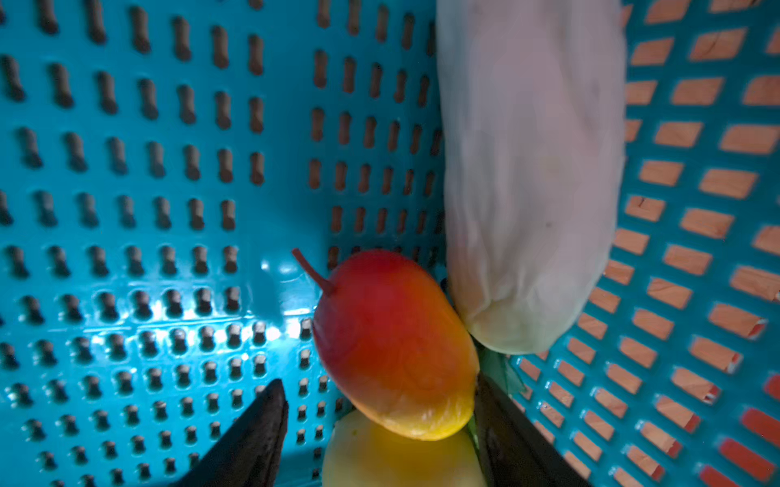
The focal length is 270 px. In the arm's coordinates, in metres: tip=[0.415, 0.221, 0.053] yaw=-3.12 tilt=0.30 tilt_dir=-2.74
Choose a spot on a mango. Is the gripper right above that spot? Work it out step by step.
Mango: at (392, 337)
Going straight down, the gripper lands at: (377, 391)
Offset right in the image ≈ 0.002 m
Offset up in the image ≈ 0.027 m
Image right, in the arm's axes = (cos(yaw), sin(yaw)) = (cos(-3.12), sin(-3.12)) = (-1.000, -0.022)
Image up, in the arm's axes = (-sin(yaw), cos(yaw)) = (0.022, -1.000)
Move = offset right · image right + offset up · image up = 0.002 · (-1.000, -0.022) + 0.027 · (0.022, -1.000) = (-0.001, -0.027) m
Goal = tip + move = (0.415, 0.221) + (-0.001, -0.027) = (0.414, 0.194) m
Length of the move = √((-0.001)² + (-0.027)²) = 0.027 m
Lined up (within 0.02 m)? 0.027 ≥ 0.02, so no
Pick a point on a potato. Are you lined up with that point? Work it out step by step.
Potato: at (401, 460)
Going straight down, the gripper lands at: (377, 391)
Offset right in the image ≈ 0.009 m
Offset up in the image ≈ -0.037 m
Image right, in the arm's axes = (cos(yaw), sin(yaw)) = (cos(-3.12), sin(-3.12)) = (-1.000, -0.022)
Image up, in the arm's axes = (-sin(yaw), cos(yaw)) = (0.022, -1.000)
Move = offset right · image right + offset up · image up = 0.009 · (-1.000, -0.022) + (-0.037) · (0.022, -1.000) = (-0.010, 0.037) m
Goal = tip + move = (0.415, 0.221) + (-0.010, 0.037) = (0.405, 0.258) m
Length of the move = √((-0.010)² + 0.037²) = 0.038 m
Lined up (within 0.02 m)? 0.038 ≥ 0.02, so no
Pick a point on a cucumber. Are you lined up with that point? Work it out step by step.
Cucumber: at (527, 169)
Going straight down, the gripper lands at: (377, 391)
Offset right in the image ≈ 0.037 m
Offset up in the image ≈ 0.071 m
Image right, in the arm's axes = (cos(yaw), sin(yaw)) = (cos(-3.12), sin(-3.12)) = (-1.000, -0.022)
Image up, in the arm's axes = (-sin(yaw), cos(yaw)) = (0.022, -1.000)
Move = offset right · image right + offset up · image up = 0.037 · (-1.000, -0.022) + 0.071 · (0.022, -1.000) = (-0.035, -0.072) m
Goal = tip + move = (0.415, 0.221) + (-0.035, -0.072) = (0.380, 0.149) m
Length of the move = √((-0.035)² + (-0.072)²) = 0.080 m
Lined up (within 0.02 m)? 0.080 ≥ 0.02, so no
